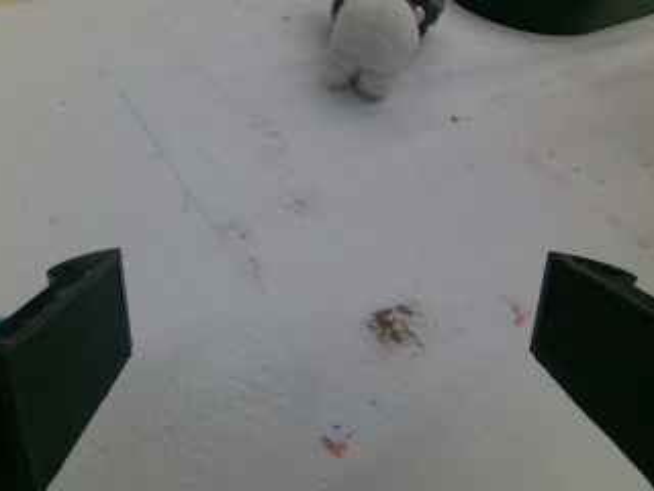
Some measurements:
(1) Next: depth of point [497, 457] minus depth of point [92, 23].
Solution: About -5.5 inches.
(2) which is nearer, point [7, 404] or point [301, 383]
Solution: Point [7, 404], by the look of it.
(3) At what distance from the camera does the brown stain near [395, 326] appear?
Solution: Maybe 7.2 inches.
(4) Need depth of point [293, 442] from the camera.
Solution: I'd estimate 5.8 inches.
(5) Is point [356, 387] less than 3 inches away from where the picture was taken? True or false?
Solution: False
